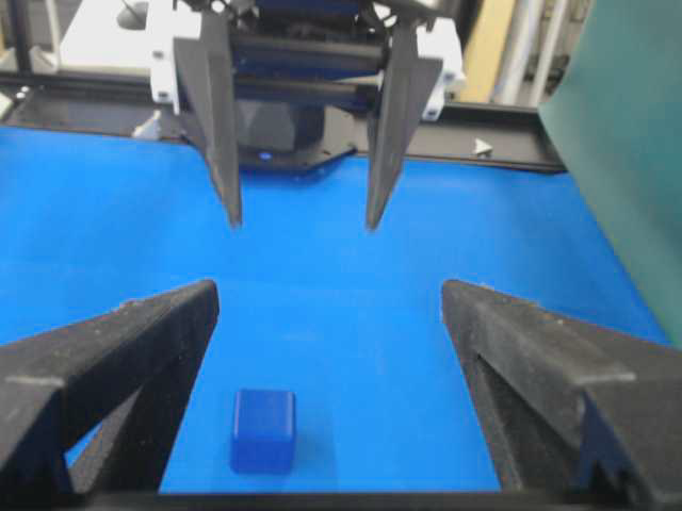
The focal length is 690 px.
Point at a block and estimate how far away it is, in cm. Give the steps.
Pixel: (262, 430)
Endpoints: (232, 432), (295, 432)
Apparent size = 295 - 232 = 63 px
Real size ~ 3.8 cm
Depth = focal length * real size / apparent size = 690 * 3.8 / 63 = 41.6 cm
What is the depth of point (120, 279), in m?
0.58
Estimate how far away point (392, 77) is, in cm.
27.1
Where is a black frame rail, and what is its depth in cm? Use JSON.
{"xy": [513, 149], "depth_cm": 88.1}
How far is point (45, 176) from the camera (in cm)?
68.8
